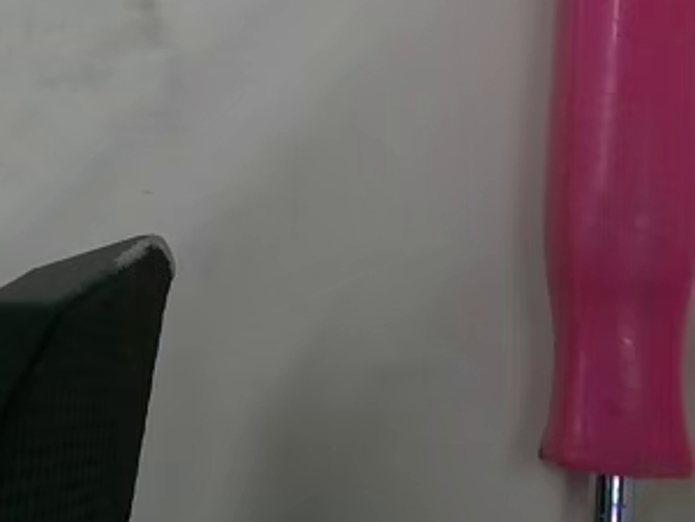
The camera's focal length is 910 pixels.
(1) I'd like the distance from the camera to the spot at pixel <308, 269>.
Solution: 5.0 inches.
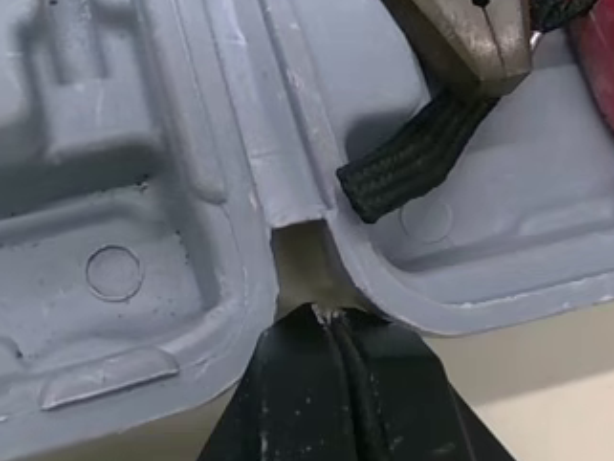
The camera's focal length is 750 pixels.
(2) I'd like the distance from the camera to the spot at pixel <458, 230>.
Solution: 4.4 inches.
